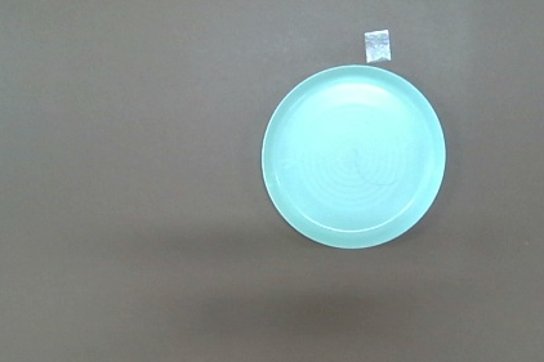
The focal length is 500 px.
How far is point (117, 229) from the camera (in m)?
0.56
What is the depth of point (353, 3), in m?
0.49
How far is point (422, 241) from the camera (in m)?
0.54
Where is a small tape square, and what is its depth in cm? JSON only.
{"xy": [377, 45], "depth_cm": 49.5}
